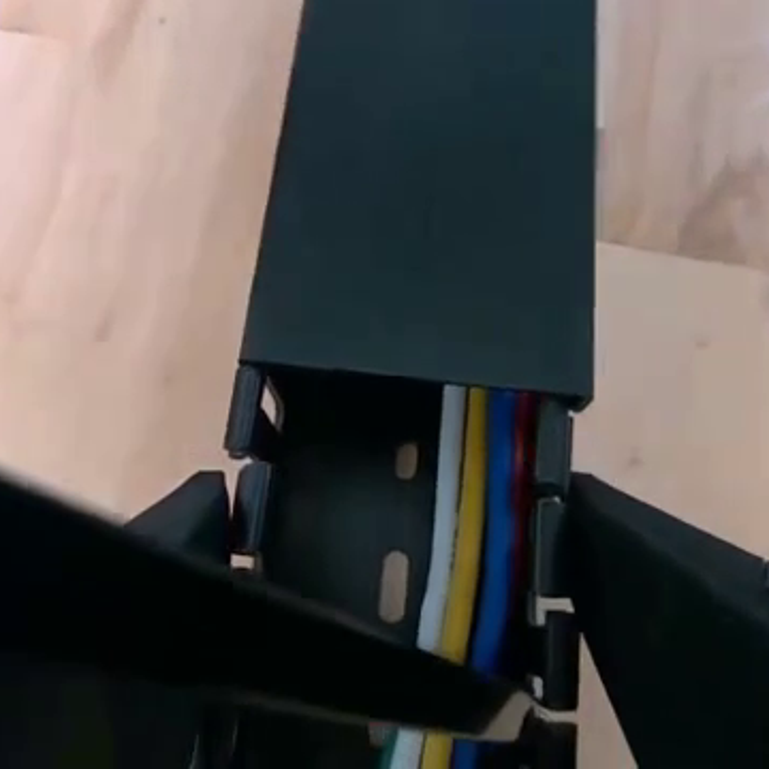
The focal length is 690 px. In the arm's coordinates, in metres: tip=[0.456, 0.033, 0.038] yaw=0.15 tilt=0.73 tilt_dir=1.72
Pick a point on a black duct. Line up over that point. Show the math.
Black duct: at (426, 193)
Spot straight below the gripper: (404, 512)
Gap right in the picture ≈ 0.002 m
Gap up in the picture ≈ 0.043 m
Picture right, in the arm's axes = (cos(yaw), sin(yaw)) = (cos(0.15), sin(0.15)) = (0.989, 0.149)
Picture up, in the arm's axes = (-sin(yaw), cos(yaw)) = (-0.149, 0.989)
Move = gap right × picture right + gap up × picture up = 0.002 × (0.989, 0.149) + 0.043 × (-0.149, 0.989) = (-0.004, 0.043) m
Target = tip + move = (0.456, 0.033) + (-0.004, 0.043) = (0.452, 0.076) m
Distance to move = √((-0.004)² + 0.043²) = 0.043 m
Lined up to begin with (within 0.02 m)? 0.043 ≥ 0.02, so no
